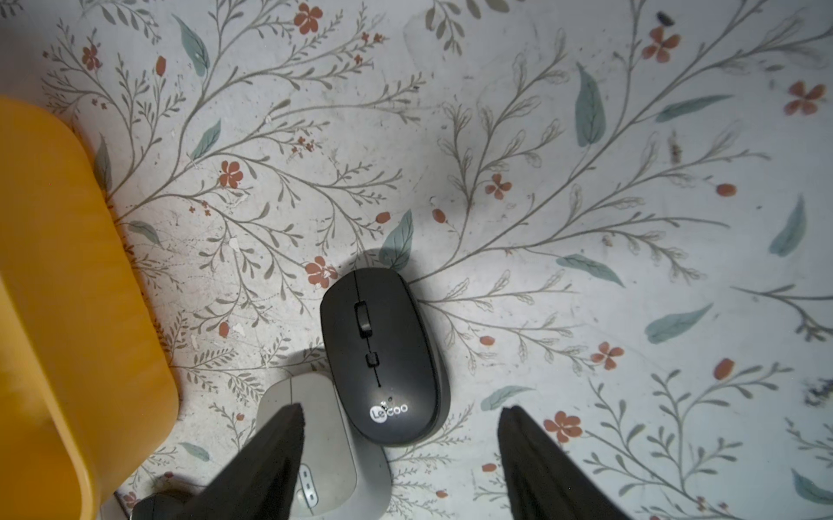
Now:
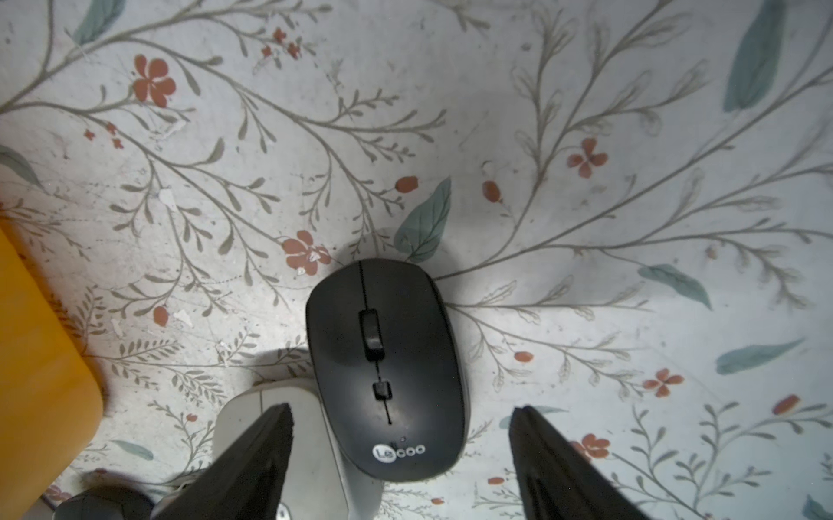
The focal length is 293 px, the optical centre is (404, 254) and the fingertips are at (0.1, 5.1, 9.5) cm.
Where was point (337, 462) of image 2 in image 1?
[347, 433]
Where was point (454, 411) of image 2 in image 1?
[425, 373]
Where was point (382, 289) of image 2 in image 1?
[369, 287]
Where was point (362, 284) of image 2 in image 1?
[356, 285]
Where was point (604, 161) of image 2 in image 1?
[510, 187]
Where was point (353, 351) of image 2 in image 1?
[351, 333]
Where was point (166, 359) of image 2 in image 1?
[225, 364]
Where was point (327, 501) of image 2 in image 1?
[340, 464]
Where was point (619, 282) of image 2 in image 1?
[545, 271]
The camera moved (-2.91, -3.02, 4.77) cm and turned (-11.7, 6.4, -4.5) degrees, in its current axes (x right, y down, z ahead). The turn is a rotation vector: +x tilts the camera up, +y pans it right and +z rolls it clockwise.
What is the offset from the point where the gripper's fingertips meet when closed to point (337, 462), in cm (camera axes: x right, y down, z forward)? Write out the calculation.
Match in image 1: (347, 433)
Lens distortion: small
With the camera's turn undone = (347, 433) rotated by (11.7, -6.4, 4.5) degrees = (308, 357)
Shift in y = 357 - 462 = -105 px
Pixels from centre = 357 - 254 = 103 px
Depth = (focal length * move down - pixels from centre * move ahead) / shift = (293 * (-3.02) - 103 * 4.77) / (-105) = (-884.86 - 491.31) / (-105) = -1376.17 / (-105) = 13.1 cm
Right of the camera: about -3.0 cm
Down from the camera: about 8.7 cm
From the fingertips = (right, down, depth) - fingertips = (-3.0, 8.7, 13.1) - (0.1, 5.1, 9.5) = (-3.1, 3.6, 3.6) cm
Would closing now pinch that exact spot? no
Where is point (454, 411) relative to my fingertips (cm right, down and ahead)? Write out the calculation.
Match in image 1: (425, 373)
Lens distortion: small
With the camera's turn undone = (425, 373) rotated by (11.7, -6.4, 4.5) degrees = (385, 308)
Shift in y = 308 - 411 = -103 px
Pixels from centre = 308 - 254 = 54 px
Depth = (focal length * move down - pixels from centre * move ahead) / shift = (293 * (-3.02) - 54 * 4.77) / (-103) = (-884.86 - 257.58) / (-103) = -1142.44 / (-103) = 11.1 cm
Right of the camera: about 1.9 cm
Down from the camera: about 5.5 cm
From the fingertips = (right, down, depth) - fingertips = (1.9, 5.5, 11.1) - (0.1, 5.1, 9.5) = (1.8, 0.4, 1.6) cm
Would closing now pinch that exact spot? maybe
